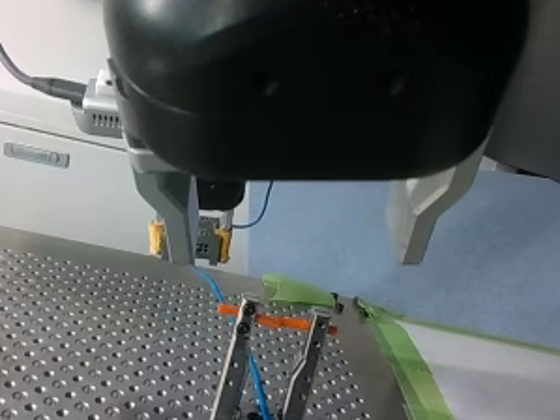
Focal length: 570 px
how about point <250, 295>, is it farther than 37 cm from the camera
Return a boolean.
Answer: true
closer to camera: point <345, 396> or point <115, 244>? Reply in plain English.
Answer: For point <345, 396> versus point <115, 244>, closer to the camera is point <345, 396>.
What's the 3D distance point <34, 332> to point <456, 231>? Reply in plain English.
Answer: The estimated distance from point <456, 231> to point <34, 332> is 70.2 cm.
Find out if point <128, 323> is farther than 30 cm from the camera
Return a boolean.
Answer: true
